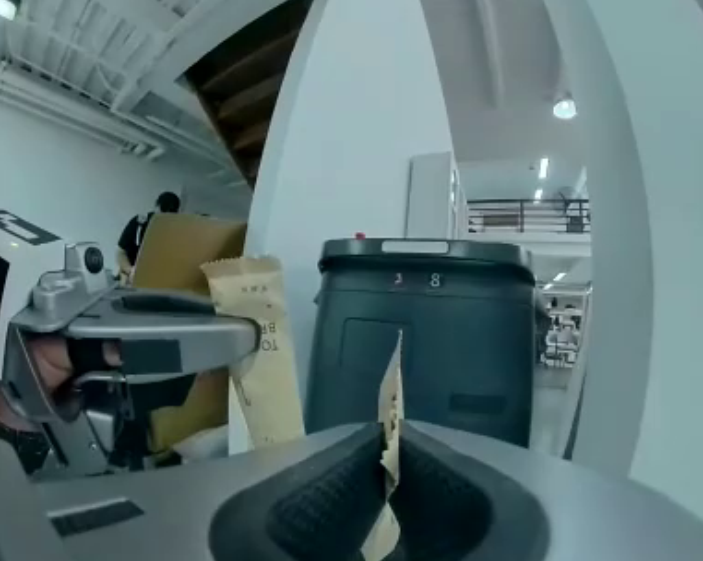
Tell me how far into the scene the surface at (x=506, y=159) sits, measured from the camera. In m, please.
about 4.080 m
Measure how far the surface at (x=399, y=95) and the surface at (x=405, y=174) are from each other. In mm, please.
about 484 mm
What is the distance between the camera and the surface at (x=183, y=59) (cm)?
about 142.1 cm
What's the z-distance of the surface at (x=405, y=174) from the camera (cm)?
about 158.3 cm
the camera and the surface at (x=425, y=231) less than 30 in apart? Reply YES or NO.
NO
